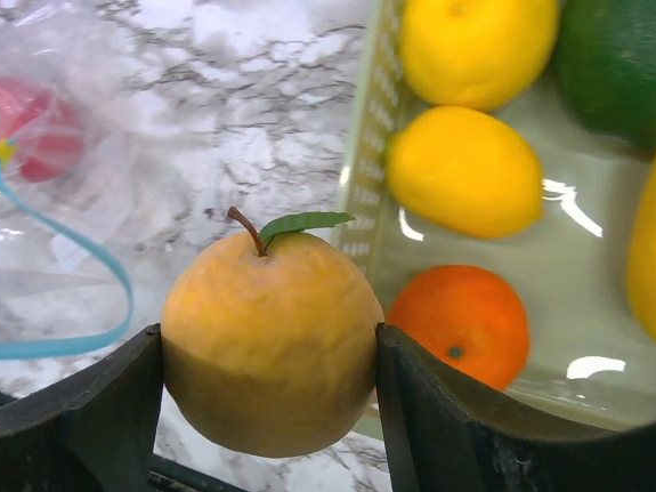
To blur out the lemon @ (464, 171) for privacy, which half of the image should I blur, right or left?
right
Working up from the photo's lower edge, would the big yellow fruit @ (471, 54) be met later than the lemon?
yes
Which way, left or right, is the correct direction to pan the camera to centre the lemon?
right
